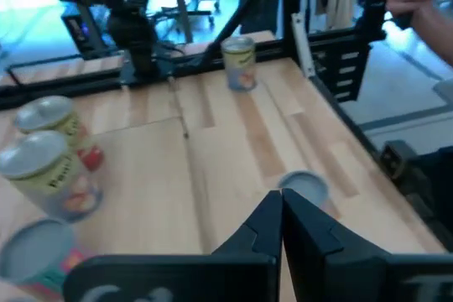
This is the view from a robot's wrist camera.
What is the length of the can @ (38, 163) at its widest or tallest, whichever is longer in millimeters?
112
